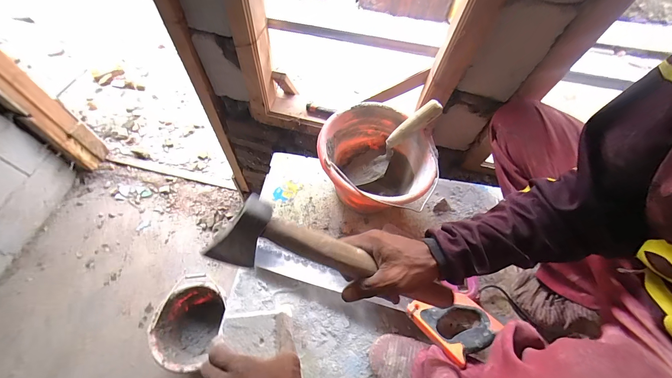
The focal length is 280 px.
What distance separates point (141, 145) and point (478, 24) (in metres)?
1.814

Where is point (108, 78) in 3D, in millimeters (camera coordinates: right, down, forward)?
(-1498, -725, 1869)

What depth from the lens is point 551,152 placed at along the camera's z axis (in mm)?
493

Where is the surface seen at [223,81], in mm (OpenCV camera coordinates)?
(-315, -301, 793)

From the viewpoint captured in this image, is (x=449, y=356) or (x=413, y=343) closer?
(x=449, y=356)

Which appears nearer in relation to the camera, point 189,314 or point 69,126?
point 189,314

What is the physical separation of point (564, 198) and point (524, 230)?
5.6 cm

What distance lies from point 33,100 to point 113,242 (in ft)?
2.273

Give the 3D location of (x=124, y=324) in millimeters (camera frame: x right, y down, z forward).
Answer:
(-917, 586, 1233)

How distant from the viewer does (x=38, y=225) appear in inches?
55.64

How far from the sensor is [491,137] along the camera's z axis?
58.4 cm

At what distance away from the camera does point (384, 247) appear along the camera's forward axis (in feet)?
1.063

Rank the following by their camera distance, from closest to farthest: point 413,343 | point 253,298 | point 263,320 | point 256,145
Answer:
point 263,320 < point 413,343 < point 253,298 < point 256,145

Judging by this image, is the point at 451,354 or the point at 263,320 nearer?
the point at 263,320

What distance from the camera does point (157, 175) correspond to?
1.556 meters

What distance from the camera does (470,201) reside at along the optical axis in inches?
28.14

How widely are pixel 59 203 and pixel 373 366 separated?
1822 mm

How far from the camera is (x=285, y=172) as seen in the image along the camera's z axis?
720 mm

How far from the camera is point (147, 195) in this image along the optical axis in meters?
1.528

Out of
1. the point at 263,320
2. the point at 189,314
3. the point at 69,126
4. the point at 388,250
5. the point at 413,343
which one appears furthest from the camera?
the point at 69,126

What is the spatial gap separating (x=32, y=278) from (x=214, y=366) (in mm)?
1605

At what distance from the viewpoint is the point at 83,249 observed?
4.549ft

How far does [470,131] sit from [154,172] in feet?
5.170
